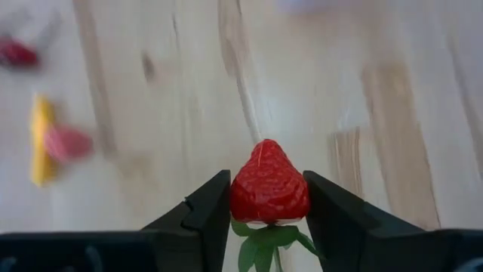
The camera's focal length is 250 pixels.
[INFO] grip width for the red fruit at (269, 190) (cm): 2.8
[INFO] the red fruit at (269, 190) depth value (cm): 8.8
